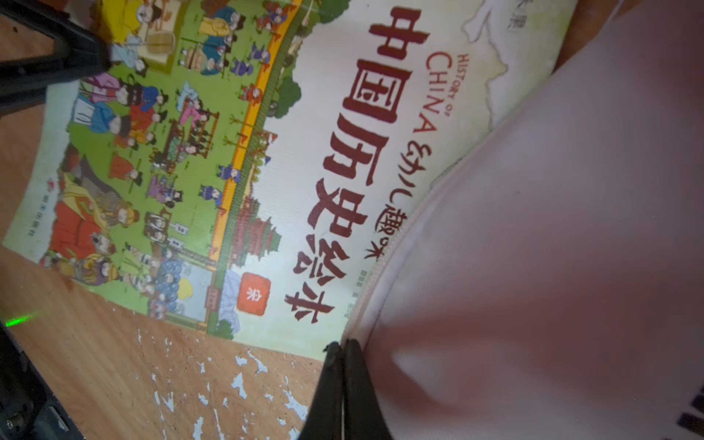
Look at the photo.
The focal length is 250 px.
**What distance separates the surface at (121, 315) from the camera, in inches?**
About 7.8 in from the camera.

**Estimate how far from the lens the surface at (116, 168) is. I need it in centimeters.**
It's roughly 14.5 cm from the lens.

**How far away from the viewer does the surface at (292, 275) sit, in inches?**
Roughly 5.4 in from the viewpoint.

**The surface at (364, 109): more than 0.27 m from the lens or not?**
No

